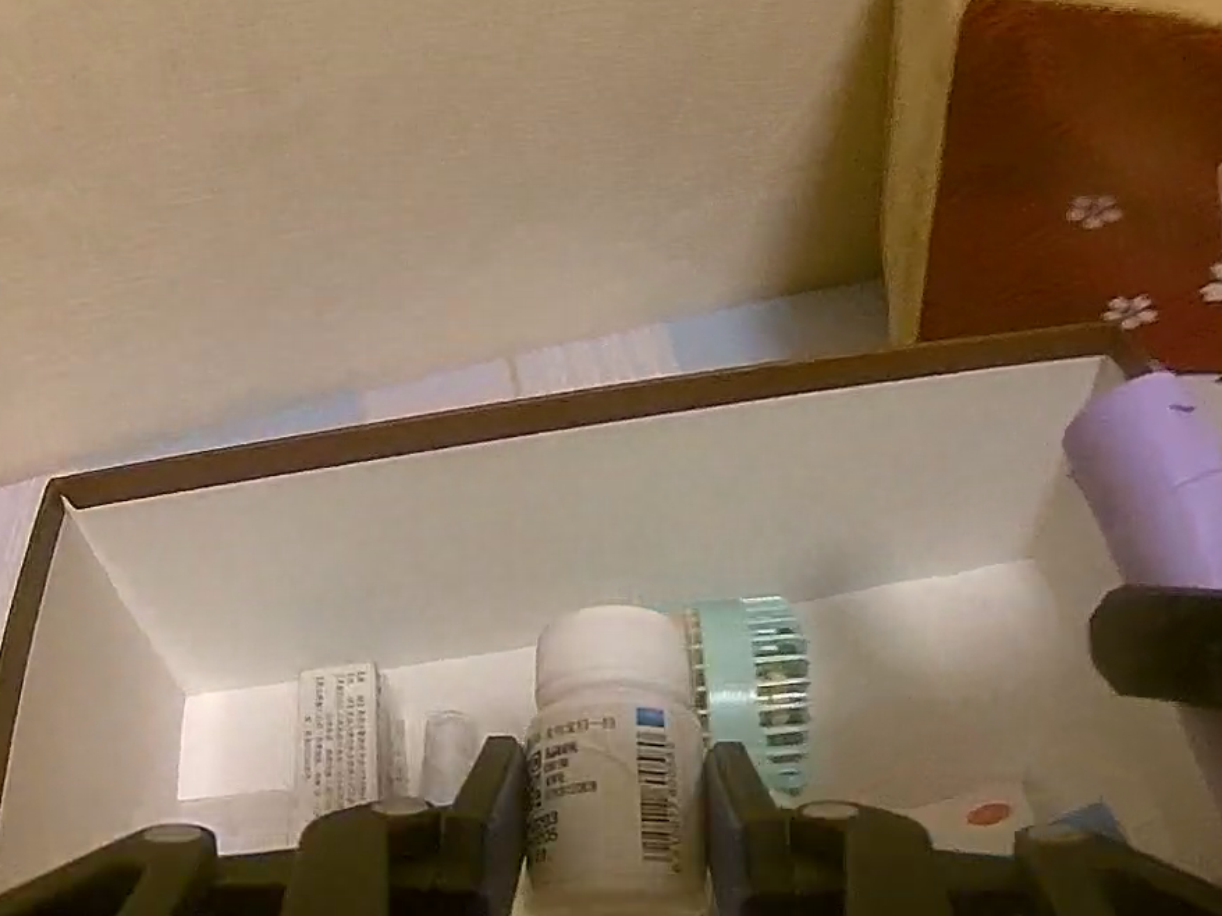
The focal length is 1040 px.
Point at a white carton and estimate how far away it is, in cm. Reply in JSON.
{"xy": [336, 727], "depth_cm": 31.0}
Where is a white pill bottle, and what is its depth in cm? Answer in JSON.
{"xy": [606, 742], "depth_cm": 14.1}
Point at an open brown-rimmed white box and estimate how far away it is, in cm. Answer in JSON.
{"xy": [422, 521], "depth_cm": 31.5}
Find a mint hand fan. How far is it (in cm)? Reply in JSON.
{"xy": [768, 699], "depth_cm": 29.2}
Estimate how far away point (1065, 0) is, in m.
0.241
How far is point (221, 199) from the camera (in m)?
0.396
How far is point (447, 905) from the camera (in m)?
0.098
